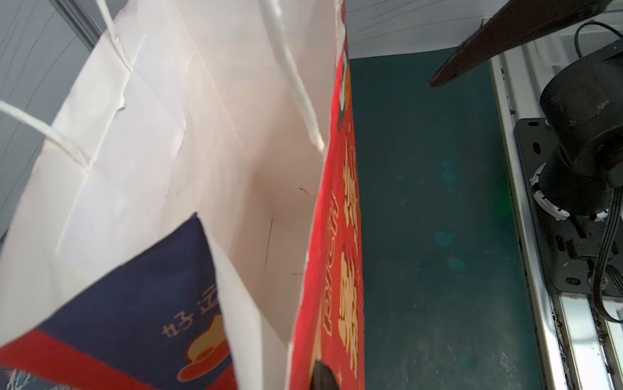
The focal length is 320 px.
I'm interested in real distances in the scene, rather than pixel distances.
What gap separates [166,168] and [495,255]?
31.1 centimetres

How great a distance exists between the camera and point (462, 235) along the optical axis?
34.1 centimetres

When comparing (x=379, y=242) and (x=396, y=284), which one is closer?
(x=396, y=284)

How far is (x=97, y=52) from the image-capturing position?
147 millimetres

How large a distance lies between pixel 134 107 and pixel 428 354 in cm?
29.3

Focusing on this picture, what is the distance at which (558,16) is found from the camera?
139mm

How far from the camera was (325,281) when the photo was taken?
9.3 centimetres

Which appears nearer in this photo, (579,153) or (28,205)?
(28,205)

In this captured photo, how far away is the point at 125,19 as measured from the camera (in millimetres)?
161

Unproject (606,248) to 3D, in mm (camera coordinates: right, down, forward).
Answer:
(251, 43, 280)

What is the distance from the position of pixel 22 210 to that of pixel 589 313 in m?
0.401

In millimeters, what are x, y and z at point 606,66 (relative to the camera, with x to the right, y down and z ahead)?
(210, -86, 237)

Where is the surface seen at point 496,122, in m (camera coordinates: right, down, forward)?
(0.231, -0.084, 0.410)

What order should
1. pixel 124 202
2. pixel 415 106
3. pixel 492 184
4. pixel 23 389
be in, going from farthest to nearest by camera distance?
pixel 415 106, pixel 492 184, pixel 23 389, pixel 124 202

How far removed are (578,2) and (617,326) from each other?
0.271 metres

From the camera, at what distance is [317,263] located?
3.26 inches

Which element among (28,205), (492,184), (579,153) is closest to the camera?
(28,205)

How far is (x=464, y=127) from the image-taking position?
1.362 ft

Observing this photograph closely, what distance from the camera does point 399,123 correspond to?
0.439m

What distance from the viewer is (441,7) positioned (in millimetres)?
508

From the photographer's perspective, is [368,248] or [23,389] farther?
[368,248]

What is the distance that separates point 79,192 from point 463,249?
33.0cm

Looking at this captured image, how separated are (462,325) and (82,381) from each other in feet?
0.979
